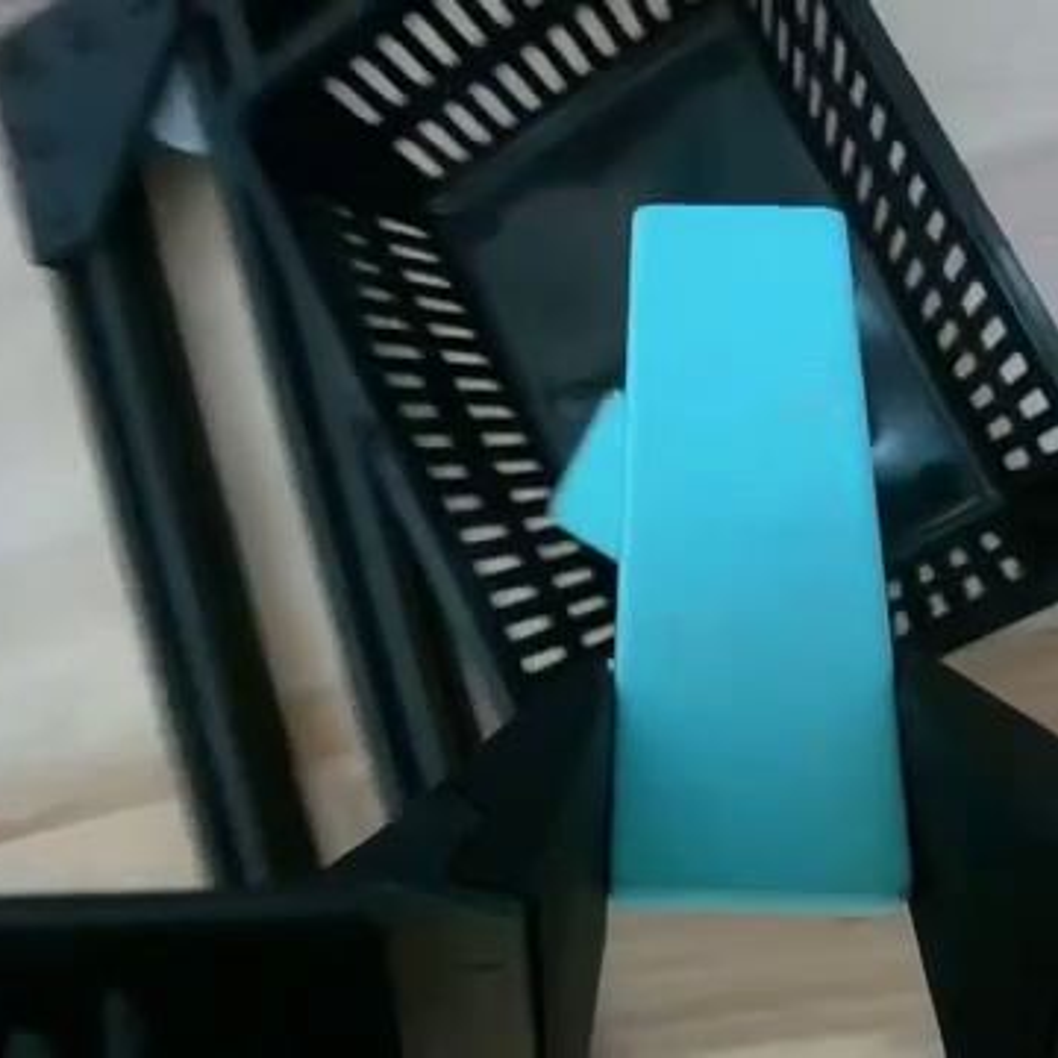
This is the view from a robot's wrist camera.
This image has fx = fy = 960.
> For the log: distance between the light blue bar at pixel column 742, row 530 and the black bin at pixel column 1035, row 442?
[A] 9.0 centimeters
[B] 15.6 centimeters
A
